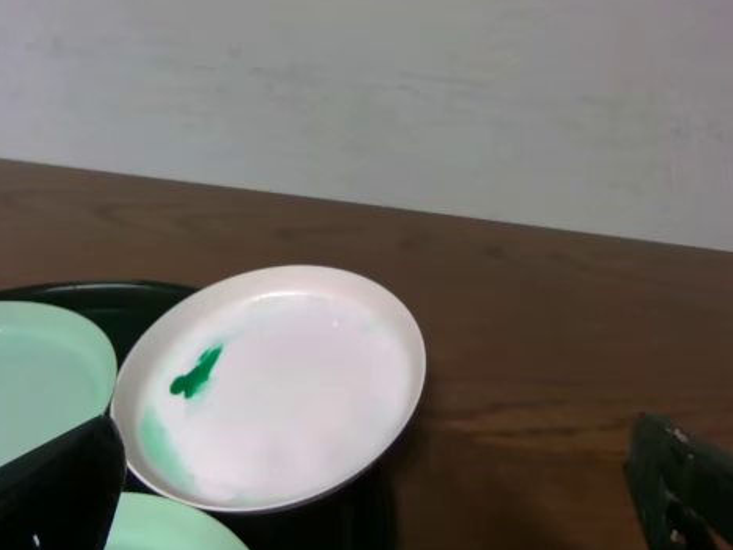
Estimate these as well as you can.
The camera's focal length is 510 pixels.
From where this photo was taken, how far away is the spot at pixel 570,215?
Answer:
57.0 centimetres.
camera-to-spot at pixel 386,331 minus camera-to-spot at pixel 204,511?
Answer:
8.1 centimetres.
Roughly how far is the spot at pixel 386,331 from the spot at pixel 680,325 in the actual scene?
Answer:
29.0 centimetres.
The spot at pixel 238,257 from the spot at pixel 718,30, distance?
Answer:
49.1 centimetres.
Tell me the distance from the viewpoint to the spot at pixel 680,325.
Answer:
44.7 centimetres.
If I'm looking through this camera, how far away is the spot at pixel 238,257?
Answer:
49.0 centimetres.
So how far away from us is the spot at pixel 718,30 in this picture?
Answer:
45.9 centimetres.
